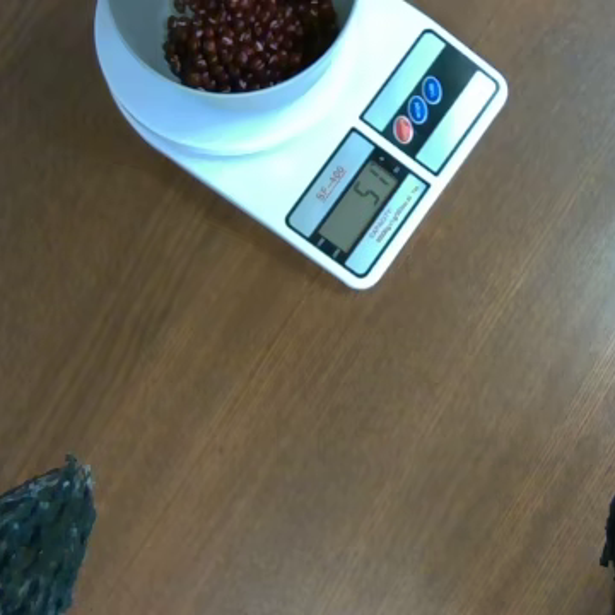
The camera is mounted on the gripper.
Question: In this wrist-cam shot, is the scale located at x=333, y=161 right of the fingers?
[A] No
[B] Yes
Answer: A

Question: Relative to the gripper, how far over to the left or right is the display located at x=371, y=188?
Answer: 7 mm to the right.

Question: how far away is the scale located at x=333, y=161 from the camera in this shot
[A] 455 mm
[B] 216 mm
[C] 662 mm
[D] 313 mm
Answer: D

